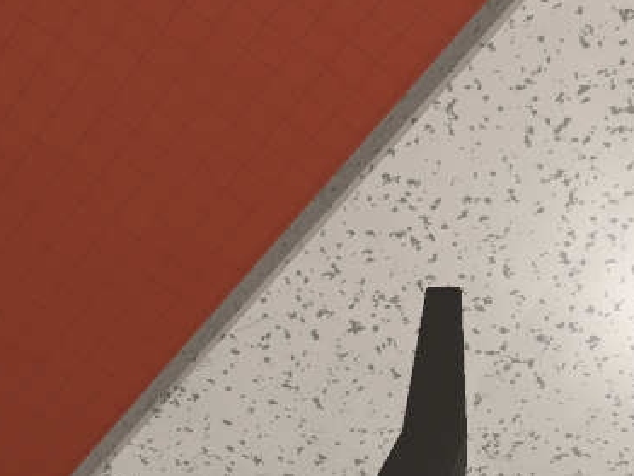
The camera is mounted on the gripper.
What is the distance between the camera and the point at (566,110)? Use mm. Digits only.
290
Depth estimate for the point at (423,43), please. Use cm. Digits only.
119.7
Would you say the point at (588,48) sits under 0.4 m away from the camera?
yes
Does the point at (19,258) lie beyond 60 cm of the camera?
yes
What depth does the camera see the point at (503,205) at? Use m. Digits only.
0.310
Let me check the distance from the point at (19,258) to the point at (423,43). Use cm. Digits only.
65.3
